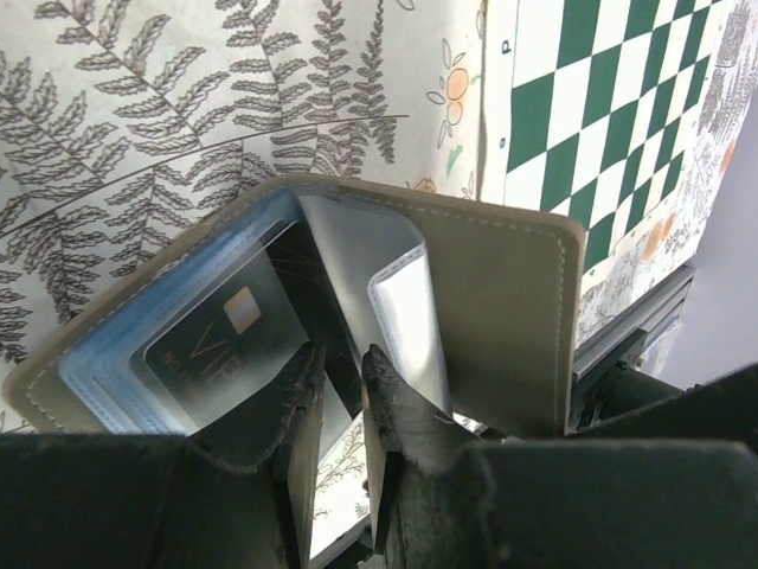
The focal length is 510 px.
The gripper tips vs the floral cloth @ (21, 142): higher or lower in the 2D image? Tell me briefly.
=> The gripper tips are lower in the 2D image.
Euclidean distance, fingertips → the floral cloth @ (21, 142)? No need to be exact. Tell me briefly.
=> The gap between the jaw tips and the floral cloth @ (21, 142) is about 9 centimeters.
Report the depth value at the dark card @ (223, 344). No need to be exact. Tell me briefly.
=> In this image, the depth of the dark card @ (223, 344) is roughly 14 centimeters.
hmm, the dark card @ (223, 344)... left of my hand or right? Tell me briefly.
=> For alignment with the dark card @ (223, 344), the direction of travel is left.
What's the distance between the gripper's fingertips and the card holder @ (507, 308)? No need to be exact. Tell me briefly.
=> Measured at the fingertips, my distance to the card holder @ (507, 308) is 5 centimeters.
